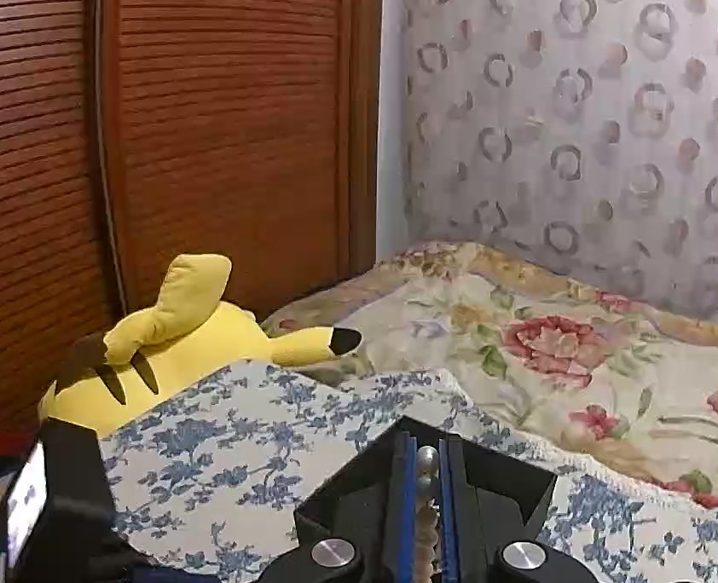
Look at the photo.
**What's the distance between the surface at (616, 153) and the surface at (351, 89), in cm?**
112.1 centimetres.

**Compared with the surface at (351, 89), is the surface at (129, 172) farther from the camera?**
No.

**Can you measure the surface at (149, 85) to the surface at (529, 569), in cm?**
102.3 centimetres.

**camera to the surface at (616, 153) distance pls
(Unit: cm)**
183.9 centimetres.

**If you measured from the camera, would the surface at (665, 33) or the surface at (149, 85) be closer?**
The surface at (149, 85).

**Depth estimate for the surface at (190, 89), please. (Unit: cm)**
97.0 centimetres.

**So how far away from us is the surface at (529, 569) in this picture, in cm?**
6.8 centimetres.

